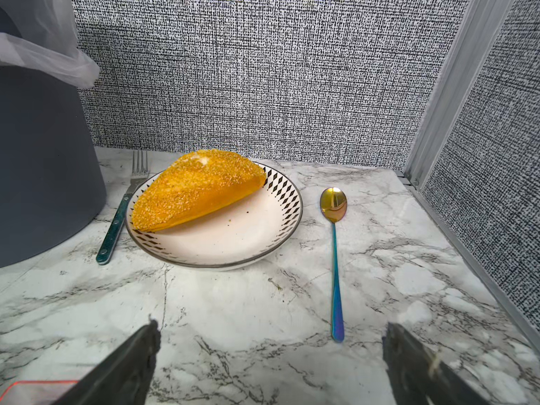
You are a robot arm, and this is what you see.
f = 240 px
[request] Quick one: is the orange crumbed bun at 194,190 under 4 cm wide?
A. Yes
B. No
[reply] B.
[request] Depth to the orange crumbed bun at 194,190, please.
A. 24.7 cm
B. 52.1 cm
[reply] A.
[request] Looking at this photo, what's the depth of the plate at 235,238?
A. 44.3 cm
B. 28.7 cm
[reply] B.
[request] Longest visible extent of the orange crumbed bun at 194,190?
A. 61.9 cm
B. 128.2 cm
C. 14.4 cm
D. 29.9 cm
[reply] C.
